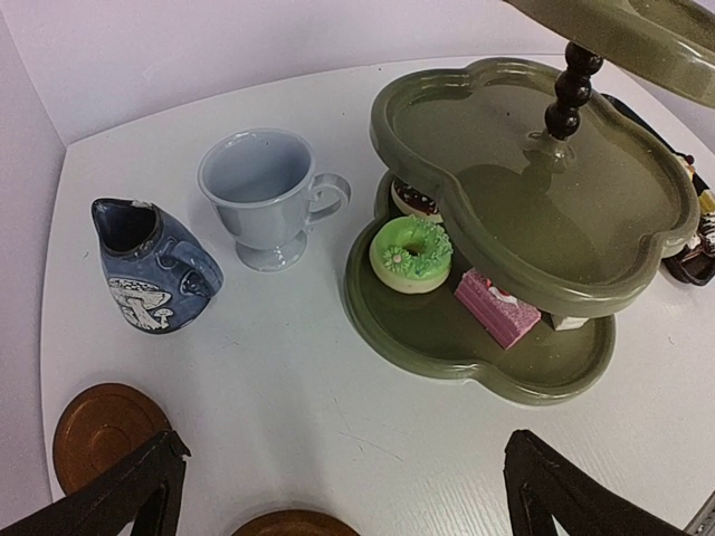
Prompt: Suppose the planner mirrors the frame horizontally. Which side, left or right, holds the brown saucer @ (110, 418)?
Response: Right

Prompt: If this photo were printed on thin paper and viewed from the front, which side would the brown saucer @ (110, 418) be on, left or right?
Response: Left

